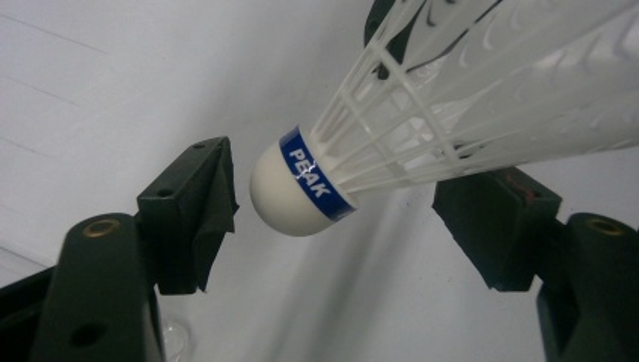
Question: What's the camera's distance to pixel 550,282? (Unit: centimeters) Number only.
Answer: 6.9

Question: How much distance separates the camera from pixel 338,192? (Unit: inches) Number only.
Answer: 2.9

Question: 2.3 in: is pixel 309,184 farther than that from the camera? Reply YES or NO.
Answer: YES.

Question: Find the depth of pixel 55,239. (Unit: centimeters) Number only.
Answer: 15.9

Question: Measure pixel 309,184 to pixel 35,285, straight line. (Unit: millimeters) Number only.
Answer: 58

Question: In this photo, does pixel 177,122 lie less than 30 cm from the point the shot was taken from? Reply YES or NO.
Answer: YES.

